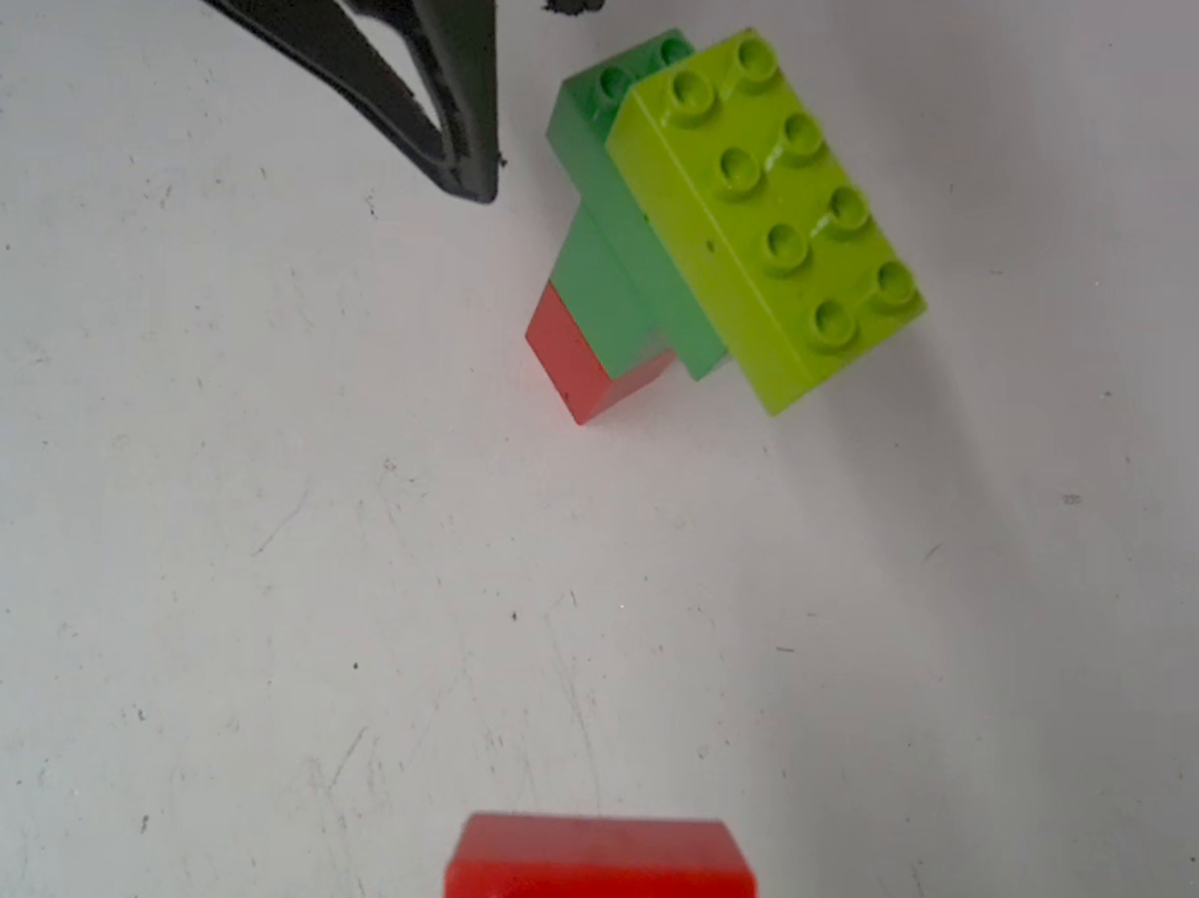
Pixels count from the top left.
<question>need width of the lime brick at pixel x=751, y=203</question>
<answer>3.6cm</answer>
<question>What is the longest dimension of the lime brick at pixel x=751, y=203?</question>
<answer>6.2cm</answer>
